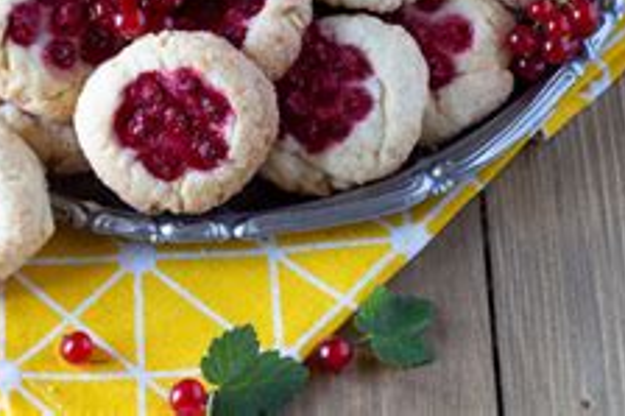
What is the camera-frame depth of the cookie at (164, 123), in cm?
79.0
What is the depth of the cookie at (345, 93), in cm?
80.6
